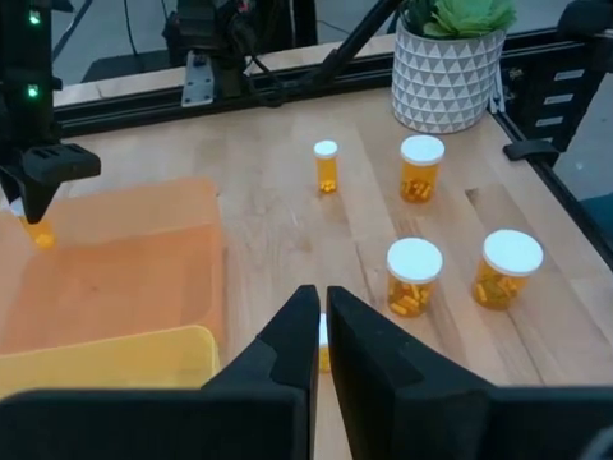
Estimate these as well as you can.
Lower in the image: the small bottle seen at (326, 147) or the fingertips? the fingertips
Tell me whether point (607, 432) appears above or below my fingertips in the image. below
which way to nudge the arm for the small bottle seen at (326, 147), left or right right
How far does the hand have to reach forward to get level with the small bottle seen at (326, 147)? 379mm
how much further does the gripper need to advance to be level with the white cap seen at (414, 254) 223mm
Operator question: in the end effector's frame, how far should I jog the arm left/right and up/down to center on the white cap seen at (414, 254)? 97mm to the right; 79mm down
